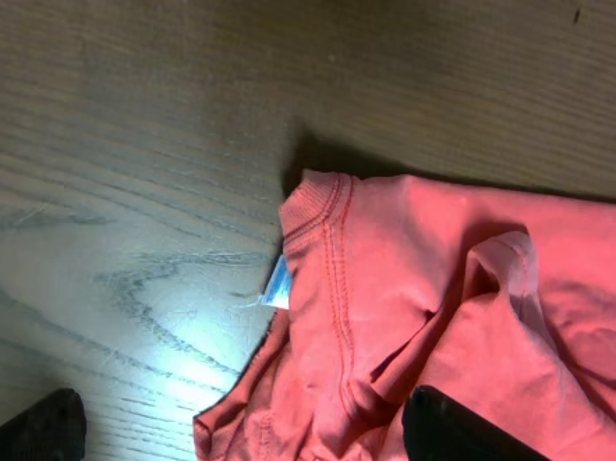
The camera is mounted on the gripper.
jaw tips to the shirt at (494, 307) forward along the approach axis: 3.6 inches
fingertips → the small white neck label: 5.5 inches
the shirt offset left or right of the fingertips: 4.2 inches right
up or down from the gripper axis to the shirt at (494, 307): down
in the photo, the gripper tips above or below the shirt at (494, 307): below
